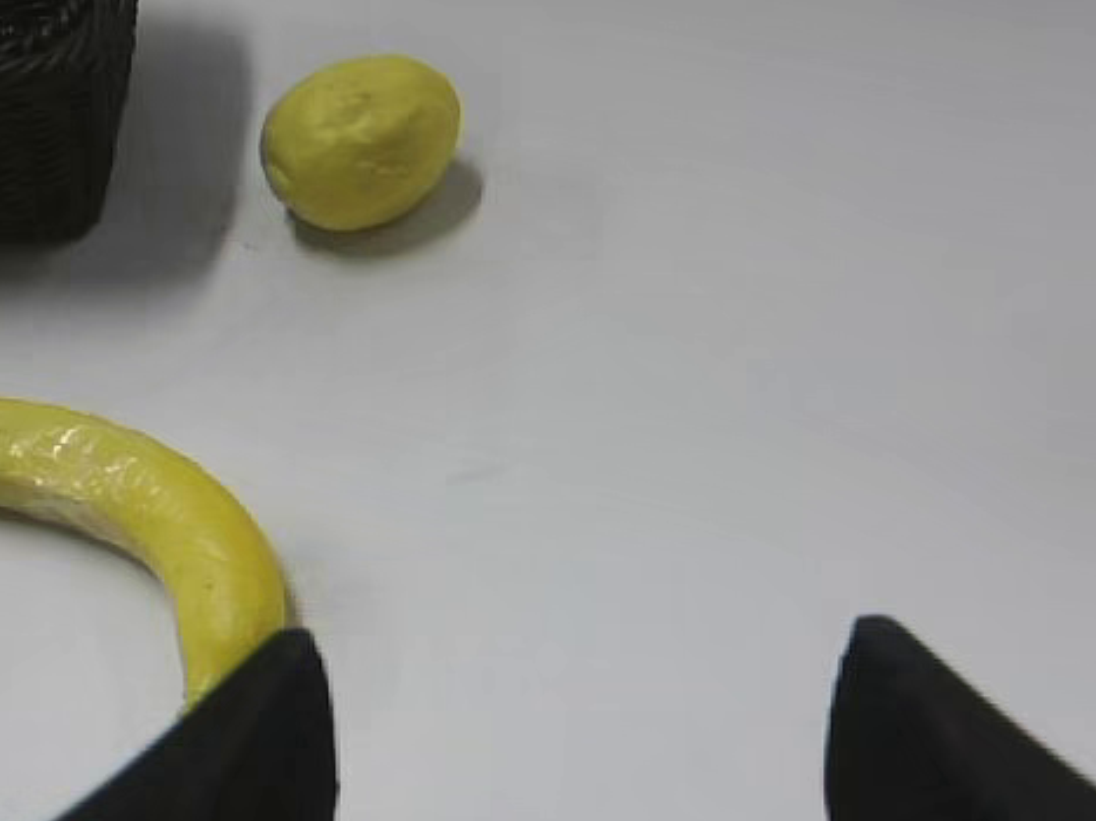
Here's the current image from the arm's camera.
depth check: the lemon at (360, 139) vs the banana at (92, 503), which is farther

the lemon

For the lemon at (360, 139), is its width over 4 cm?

yes

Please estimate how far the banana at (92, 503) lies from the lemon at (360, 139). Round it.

roughly 17 cm

